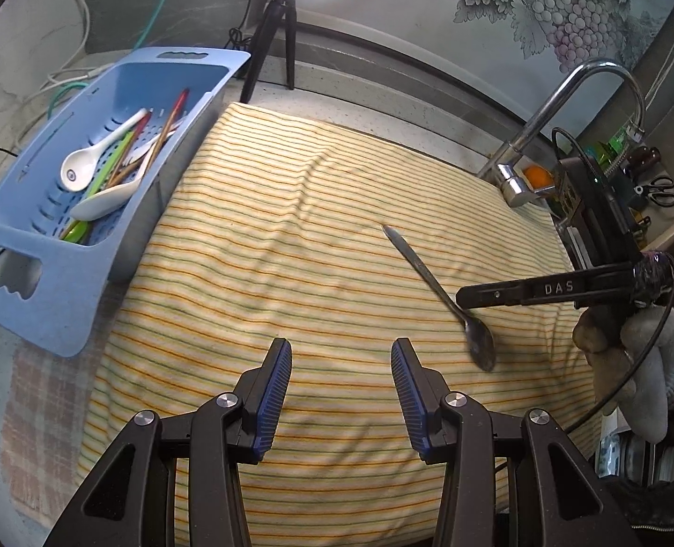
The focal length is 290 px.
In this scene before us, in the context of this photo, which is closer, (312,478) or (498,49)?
(312,478)

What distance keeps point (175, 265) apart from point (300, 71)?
387mm

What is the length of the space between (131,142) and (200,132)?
0.344 ft

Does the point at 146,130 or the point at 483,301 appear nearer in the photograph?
the point at 483,301

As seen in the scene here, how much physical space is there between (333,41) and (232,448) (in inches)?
21.44

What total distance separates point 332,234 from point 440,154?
0.319 m

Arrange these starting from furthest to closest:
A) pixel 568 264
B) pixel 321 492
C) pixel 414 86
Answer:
1. pixel 414 86
2. pixel 568 264
3. pixel 321 492

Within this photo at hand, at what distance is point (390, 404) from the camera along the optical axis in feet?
0.593

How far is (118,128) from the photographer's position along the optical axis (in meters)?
0.232

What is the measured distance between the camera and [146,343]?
0.490 feet

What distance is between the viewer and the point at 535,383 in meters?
0.220

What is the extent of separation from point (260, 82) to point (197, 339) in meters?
0.434

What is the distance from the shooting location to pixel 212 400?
0.254ft

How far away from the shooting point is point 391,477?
0.506 feet

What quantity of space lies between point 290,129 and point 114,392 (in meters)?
0.299

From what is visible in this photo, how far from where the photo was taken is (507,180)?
356 mm

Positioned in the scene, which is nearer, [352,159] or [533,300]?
[533,300]

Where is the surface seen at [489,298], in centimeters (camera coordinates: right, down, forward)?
(11.8, 1.9, 20.1)

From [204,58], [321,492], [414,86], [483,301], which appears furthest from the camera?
[414,86]

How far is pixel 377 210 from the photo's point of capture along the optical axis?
26.9 cm

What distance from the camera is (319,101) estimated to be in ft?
1.348

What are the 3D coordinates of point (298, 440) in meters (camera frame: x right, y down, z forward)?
(-0.024, 0.102, 0.154)

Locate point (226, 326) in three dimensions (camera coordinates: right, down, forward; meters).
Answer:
(-0.071, 0.034, 0.174)
